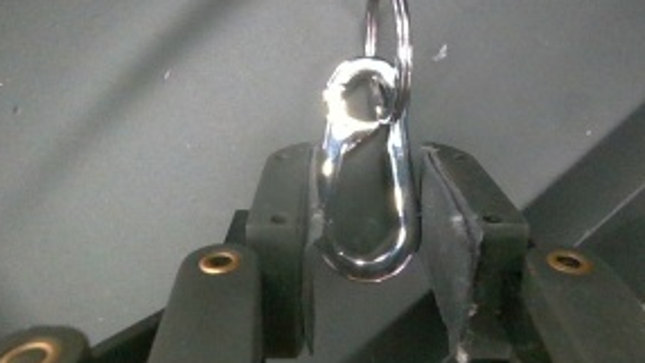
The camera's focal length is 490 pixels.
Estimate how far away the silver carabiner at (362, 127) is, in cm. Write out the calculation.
True size: about 1.5 cm
Edge pixels: (325, 129), (404, 126)
Size in the image = sqrt((404 - 325)^2 + (129 - 126)^2) = 79 px
Distance from the camera = focal length * true size / size in the image = 490 * 1.5 / 79 = 9.3 cm
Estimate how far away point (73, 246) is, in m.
0.116
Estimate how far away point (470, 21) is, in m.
0.115
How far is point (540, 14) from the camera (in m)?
0.115
